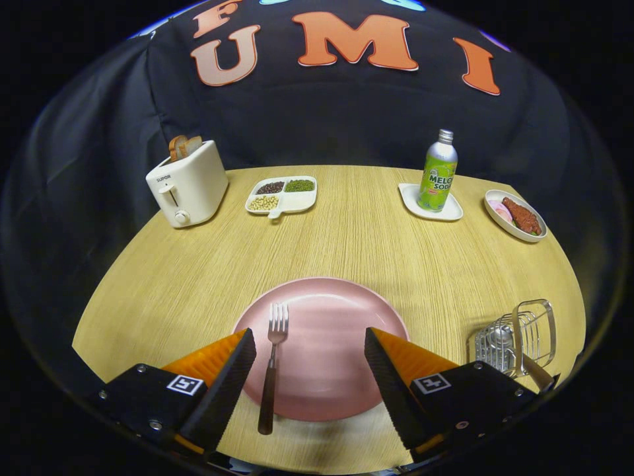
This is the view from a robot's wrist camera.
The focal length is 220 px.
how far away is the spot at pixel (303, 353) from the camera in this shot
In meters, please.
0.210 m from the camera.
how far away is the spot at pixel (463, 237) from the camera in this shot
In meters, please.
0.345 m from the camera.
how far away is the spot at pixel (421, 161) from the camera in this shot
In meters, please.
0.622 m from the camera.
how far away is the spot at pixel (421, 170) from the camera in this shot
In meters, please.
0.584 m from the camera.
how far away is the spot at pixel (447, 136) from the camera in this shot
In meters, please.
0.288 m from the camera.
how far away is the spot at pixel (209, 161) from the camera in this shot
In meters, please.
0.410 m from the camera.
